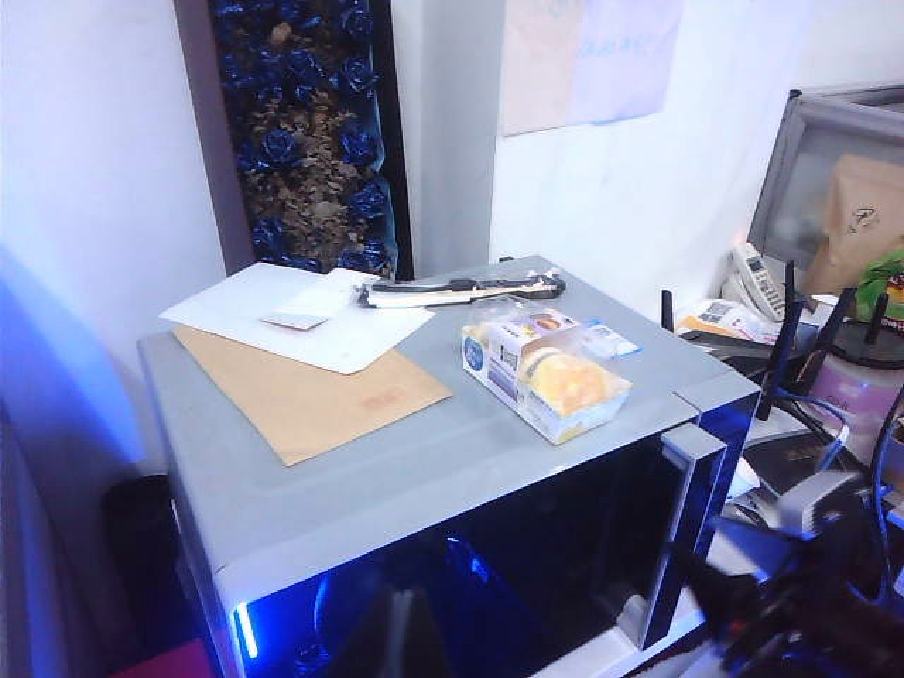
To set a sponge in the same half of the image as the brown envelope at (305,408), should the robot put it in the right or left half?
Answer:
left
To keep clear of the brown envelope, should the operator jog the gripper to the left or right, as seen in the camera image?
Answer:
right
